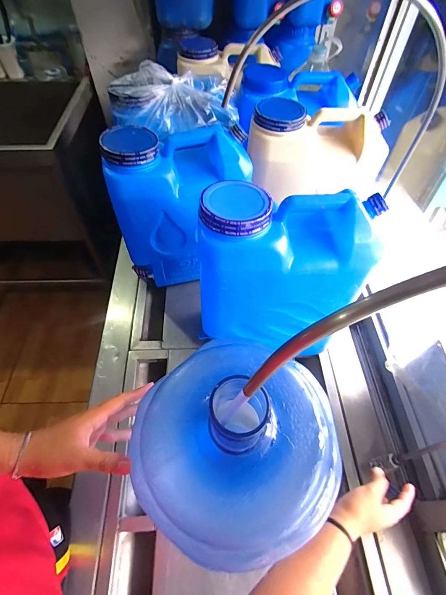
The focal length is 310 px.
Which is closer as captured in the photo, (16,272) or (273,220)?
(273,220)

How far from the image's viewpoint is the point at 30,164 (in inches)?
39.64

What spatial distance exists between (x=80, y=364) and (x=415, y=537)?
5.317ft

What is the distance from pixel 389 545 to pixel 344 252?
584 millimetres

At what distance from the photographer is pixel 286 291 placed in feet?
1.852

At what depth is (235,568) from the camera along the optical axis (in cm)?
31.0

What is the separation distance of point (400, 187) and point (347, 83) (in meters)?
0.598

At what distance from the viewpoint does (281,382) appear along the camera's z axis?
0.380 m

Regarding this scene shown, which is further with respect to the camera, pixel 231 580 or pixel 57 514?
pixel 57 514

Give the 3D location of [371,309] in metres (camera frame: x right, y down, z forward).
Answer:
(0.069, 0.006, 0.144)

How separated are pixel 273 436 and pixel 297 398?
0.181 ft

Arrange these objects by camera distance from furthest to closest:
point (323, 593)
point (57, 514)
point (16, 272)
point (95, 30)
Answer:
1. point (16, 272)
2. point (95, 30)
3. point (57, 514)
4. point (323, 593)

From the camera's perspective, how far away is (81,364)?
172.9cm

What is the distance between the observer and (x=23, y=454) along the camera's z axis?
1.107 ft

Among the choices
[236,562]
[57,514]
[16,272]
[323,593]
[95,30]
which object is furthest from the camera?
[16,272]

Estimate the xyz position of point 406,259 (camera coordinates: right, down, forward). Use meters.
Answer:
(0.615, -0.129, 1.040)

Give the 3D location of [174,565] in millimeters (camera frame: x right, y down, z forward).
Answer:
(-93, 513, 592)

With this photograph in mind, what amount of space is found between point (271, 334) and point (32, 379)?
133.5 centimetres

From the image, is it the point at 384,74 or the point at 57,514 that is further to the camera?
the point at 384,74

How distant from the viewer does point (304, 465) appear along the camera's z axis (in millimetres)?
327

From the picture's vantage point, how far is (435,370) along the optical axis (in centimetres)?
62.4

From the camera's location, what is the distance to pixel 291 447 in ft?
1.099

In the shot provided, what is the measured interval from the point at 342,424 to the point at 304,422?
0.480 meters
